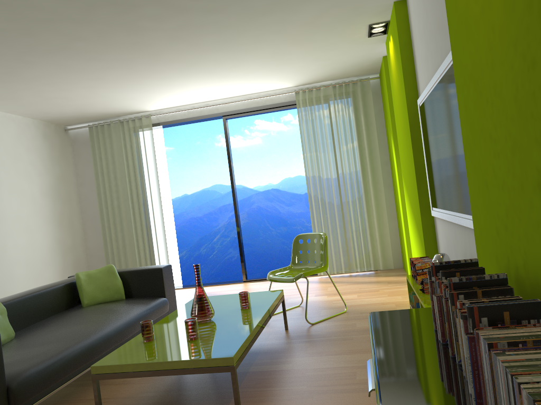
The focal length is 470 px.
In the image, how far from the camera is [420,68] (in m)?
3.59

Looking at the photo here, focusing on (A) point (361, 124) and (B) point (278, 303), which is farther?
(A) point (361, 124)

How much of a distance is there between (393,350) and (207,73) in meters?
4.33

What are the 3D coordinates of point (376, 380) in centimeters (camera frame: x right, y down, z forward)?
(30, 50, 133)

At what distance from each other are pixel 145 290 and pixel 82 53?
2253 millimetres

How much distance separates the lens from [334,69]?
228 inches

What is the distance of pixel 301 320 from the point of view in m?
4.27

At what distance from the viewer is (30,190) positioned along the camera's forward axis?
6127 mm

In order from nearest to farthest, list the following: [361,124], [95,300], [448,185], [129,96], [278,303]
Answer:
1. [448,185]
2. [278,303]
3. [95,300]
4. [129,96]
5. [361,124]

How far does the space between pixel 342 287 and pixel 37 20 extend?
13.4 feet

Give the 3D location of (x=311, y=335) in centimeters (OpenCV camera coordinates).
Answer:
(33, 108, 378)

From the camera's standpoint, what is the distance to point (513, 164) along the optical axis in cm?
148

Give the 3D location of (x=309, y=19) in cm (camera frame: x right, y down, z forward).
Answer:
(34, -158, 405)

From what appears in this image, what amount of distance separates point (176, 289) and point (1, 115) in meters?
3.25

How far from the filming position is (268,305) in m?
3.49

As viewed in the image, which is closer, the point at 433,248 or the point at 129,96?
the point at 433,248

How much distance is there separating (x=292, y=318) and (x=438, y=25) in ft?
9.17

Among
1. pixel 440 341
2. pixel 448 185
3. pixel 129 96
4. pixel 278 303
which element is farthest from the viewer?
pixel 129 96

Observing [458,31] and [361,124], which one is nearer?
[458,31]

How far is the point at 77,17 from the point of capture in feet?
11.3

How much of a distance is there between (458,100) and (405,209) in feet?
11.4

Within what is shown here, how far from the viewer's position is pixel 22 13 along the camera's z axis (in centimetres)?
328

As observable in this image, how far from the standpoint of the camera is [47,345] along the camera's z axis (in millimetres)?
3051
